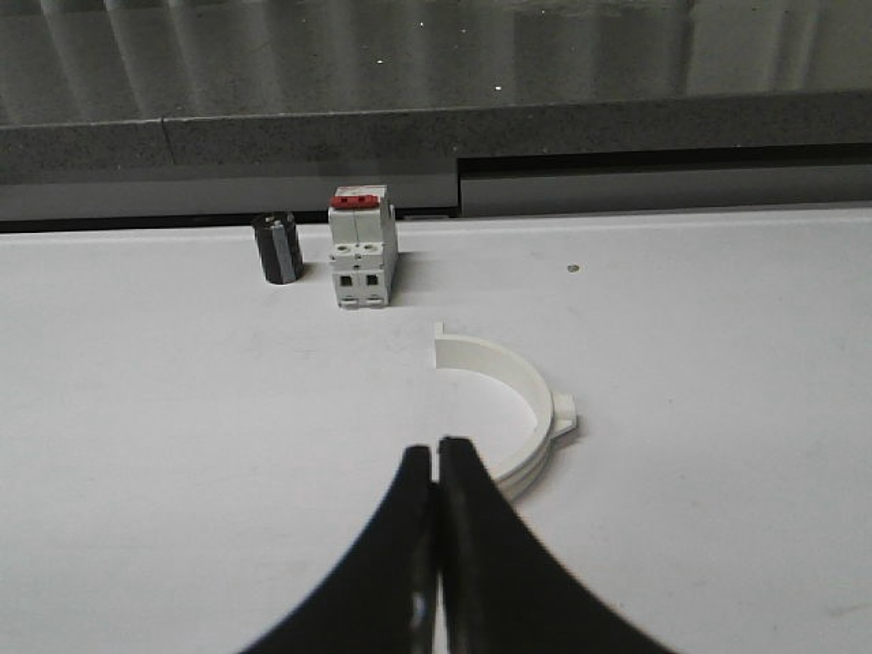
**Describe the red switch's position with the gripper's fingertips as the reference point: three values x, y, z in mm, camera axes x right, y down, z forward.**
(-62, -104, 323)

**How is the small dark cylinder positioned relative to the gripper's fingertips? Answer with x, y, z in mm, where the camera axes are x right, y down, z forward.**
(-112, -83, 357)

